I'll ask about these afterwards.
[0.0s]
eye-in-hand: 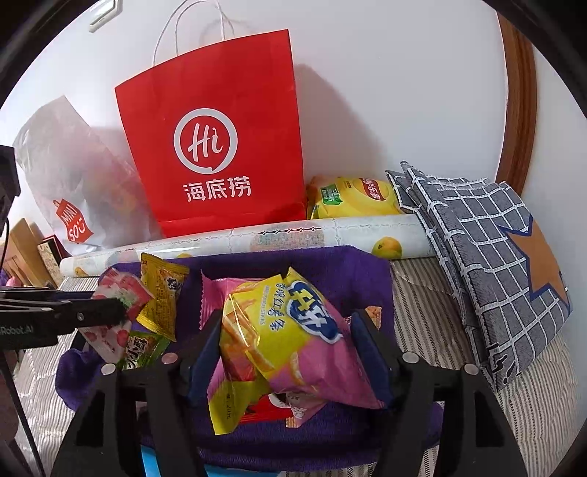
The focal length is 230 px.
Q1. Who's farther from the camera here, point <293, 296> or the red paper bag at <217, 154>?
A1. the red paper bag at <217, 154>

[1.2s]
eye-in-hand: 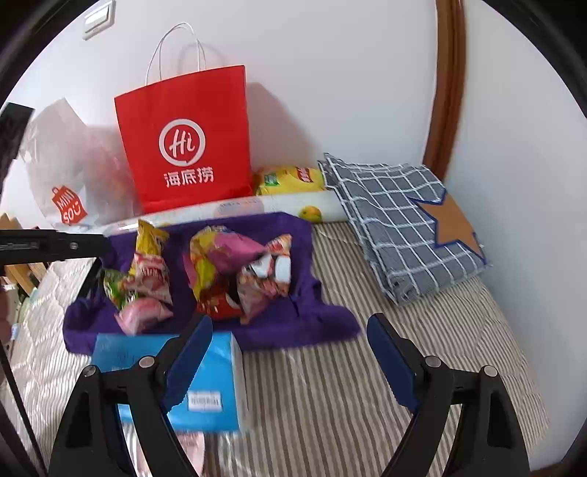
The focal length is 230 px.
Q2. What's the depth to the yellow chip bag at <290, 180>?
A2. roughly 42.5 cm

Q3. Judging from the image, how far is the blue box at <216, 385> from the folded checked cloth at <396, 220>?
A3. roughly 34.5 cm

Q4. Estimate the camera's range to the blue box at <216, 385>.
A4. roughly 14.2 cm

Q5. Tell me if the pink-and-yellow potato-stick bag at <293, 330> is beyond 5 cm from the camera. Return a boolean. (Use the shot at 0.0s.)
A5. true

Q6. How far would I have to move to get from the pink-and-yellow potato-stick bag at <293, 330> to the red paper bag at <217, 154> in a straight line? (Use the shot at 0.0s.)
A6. roughly 22.8 cm

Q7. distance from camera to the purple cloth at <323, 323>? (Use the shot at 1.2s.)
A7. roughly 22.0 cm

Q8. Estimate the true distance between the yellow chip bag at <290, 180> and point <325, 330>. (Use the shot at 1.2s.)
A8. roughly 30.2 cm

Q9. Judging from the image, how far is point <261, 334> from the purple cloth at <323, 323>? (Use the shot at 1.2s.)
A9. roughly 6.3 cm

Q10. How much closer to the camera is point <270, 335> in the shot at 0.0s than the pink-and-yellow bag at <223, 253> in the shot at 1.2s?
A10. 13.5 cm

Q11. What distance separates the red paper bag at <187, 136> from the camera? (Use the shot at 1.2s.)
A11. roughly 30.2 cm

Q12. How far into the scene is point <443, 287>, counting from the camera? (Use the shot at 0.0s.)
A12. roughly 22.7 cm

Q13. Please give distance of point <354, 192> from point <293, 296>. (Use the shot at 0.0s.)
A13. roughly 26.0 cm

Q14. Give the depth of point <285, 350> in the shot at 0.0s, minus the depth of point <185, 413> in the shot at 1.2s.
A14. -3.8 cm

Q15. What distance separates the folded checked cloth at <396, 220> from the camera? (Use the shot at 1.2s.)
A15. roughly 34.5 cm

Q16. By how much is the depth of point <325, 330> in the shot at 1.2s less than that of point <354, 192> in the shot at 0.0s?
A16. 9.2 cm

